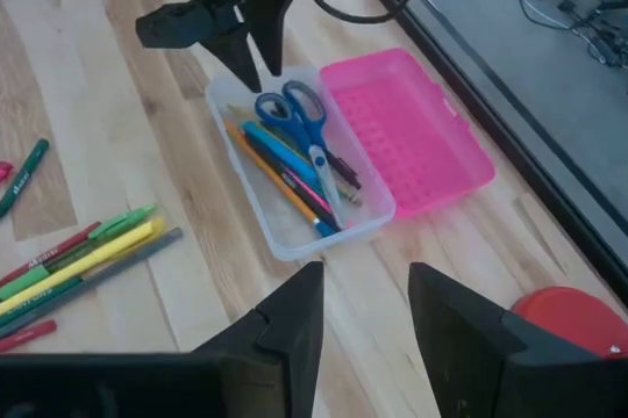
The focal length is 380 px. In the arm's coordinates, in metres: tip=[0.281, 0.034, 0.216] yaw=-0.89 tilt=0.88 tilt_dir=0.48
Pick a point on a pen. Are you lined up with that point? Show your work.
Pen: at (40, 150)
Where the gripper would land if lowered vertically: (275, 365)
Gap right in the picture ≈ -0.234 m
Gap up in the picture ≈ 0.179 m
Picture right, in the arm's axes = (cos(yaw), sin(yaw)) = (cos(-0.89), sin(-0.89)) = (0.629, -0.777)
Picture up, in the arm's axes = (-sin(yaw), cos(yaw)) = (0.777, 0.629)
Move = gap right × picture right + gap up × picture up = -0.234 × (0.629, -0.777) + 0.179 × (0.777, 0.629) = (-0.008, 0.294) m
Goal = tip + move = (0.281, 0.034) + (-0.008, 0.294) = (0.273, 0.328) m
Length of the move = √((-0.008)² + 0.294²) = 0.294 m
Lined up (within 0.02 m)? 0.294 ≥ 0.02, so no
